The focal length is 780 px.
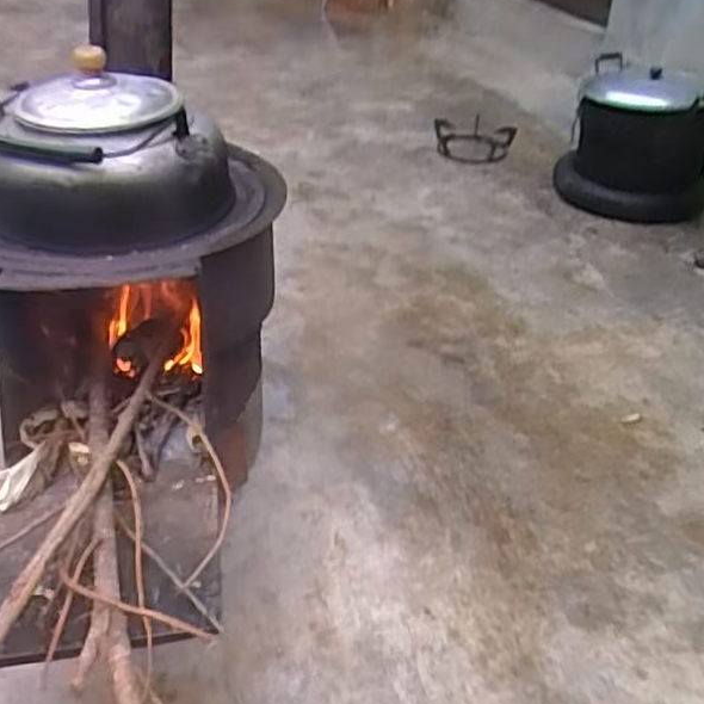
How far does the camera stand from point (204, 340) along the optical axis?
875 millimetres

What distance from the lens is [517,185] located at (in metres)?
1.85

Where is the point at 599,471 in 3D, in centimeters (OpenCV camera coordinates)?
(34.4, 16.6, 106.8)

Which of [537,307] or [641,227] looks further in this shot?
[641,227]

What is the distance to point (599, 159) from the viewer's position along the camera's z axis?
170.1cm

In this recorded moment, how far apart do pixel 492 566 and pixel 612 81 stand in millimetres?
1207

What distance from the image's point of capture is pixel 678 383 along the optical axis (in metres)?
1.23

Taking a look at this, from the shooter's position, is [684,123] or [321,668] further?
[684,123]

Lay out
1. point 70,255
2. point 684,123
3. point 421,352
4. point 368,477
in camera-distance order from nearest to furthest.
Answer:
point 70,255 → point 368,477 → point 421,352 → point 684,123

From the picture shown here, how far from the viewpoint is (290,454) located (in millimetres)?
1108

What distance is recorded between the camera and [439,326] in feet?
4.46

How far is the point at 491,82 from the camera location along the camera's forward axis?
2606 millimetres

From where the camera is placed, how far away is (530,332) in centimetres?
134.6

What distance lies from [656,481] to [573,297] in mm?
486

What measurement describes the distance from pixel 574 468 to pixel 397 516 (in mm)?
266

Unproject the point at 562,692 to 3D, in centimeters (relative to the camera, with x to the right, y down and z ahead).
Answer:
(22.1, 35.8, 80.4)

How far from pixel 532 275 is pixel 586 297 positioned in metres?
0.12

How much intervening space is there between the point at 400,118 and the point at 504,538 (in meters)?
1.52

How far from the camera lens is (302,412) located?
1.18 m

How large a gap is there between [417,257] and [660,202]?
581 millimetres

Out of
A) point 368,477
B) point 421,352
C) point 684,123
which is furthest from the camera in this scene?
point 684,123

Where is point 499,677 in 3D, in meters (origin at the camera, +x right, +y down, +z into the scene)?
(0.158, 0.348, 0.820)

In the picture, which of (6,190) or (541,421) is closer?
(6,190)
